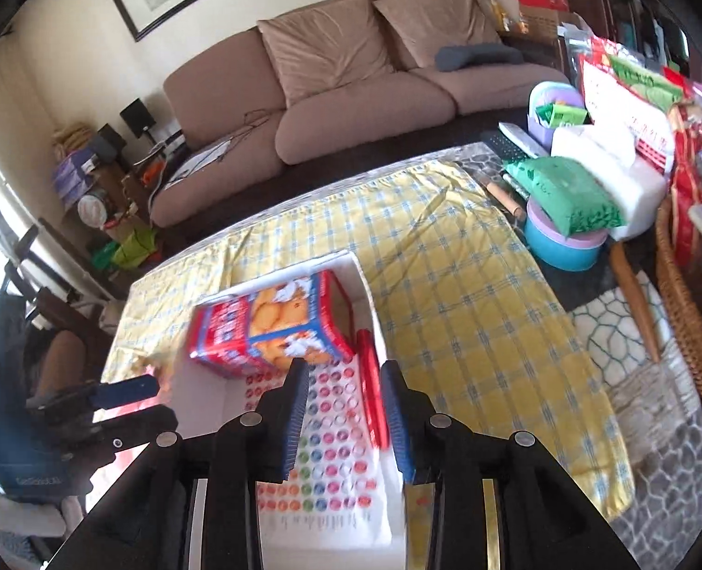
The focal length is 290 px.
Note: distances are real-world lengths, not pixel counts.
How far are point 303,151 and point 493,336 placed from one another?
2.799 feet

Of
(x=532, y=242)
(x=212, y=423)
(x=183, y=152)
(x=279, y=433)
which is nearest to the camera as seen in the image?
(x=279, y=433)

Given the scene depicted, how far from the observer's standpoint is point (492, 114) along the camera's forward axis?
0.808 meters

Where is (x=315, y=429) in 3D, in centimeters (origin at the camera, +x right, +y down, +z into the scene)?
(-3.2, 13.2, 23.6)

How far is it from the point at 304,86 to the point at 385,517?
1414mm

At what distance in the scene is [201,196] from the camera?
2.976ft

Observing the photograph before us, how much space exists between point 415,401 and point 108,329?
1.328m

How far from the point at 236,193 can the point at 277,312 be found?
2.801 ft

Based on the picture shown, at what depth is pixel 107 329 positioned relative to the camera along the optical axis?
879mm

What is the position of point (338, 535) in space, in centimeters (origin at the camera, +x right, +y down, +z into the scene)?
(-0.8, 20.5, 16.6)

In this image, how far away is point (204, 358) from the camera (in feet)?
0.829

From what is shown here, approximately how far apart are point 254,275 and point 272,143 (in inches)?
27.42

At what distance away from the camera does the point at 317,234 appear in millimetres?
420

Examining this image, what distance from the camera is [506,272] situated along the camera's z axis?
0.917 feet

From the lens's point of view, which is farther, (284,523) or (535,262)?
(535,262)

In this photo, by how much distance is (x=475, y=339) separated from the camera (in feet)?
0.821

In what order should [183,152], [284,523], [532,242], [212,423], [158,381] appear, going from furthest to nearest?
[183,152], [158,381], [532,242], [212,423], [284,523]

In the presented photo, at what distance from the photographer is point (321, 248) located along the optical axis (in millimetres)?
398

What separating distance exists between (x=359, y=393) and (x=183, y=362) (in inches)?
7.26

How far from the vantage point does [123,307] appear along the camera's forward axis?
1009 mm

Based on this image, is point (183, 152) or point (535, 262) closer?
point (535, 262)

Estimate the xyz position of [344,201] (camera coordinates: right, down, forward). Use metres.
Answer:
(-0.011, -0.137, 0.453)

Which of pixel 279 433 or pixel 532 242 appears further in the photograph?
pixel 532 242
